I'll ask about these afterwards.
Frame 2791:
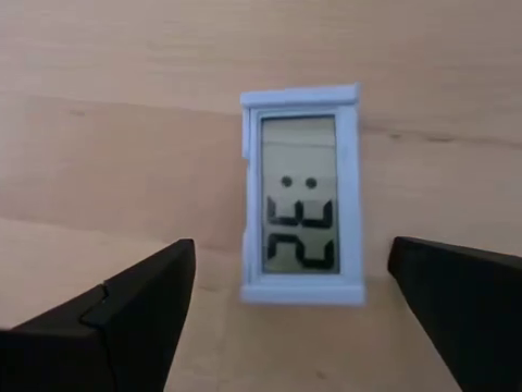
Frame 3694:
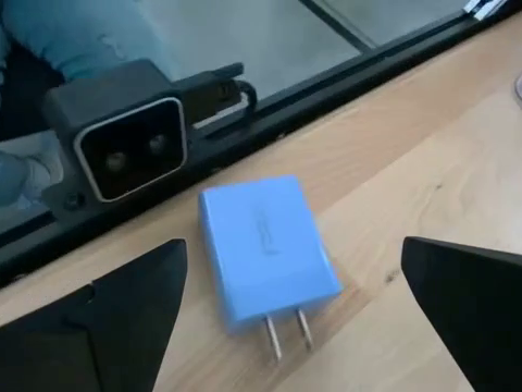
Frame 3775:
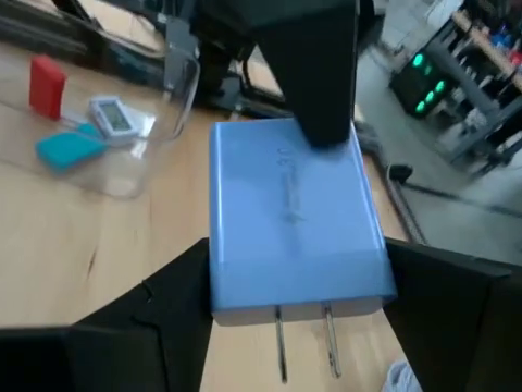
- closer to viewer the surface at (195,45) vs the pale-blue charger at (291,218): The pale-blue charger at (291,218).
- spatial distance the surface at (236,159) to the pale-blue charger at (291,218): 2.3 cm.
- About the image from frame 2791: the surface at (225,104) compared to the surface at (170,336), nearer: The surface at (170,336).
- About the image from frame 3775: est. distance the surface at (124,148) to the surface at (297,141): 37.5 cm.
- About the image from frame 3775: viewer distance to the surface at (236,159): 9.9 cm.
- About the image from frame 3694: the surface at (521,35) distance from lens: 30.5 cm.
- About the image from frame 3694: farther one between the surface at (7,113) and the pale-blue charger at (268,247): The surface at (7,113).
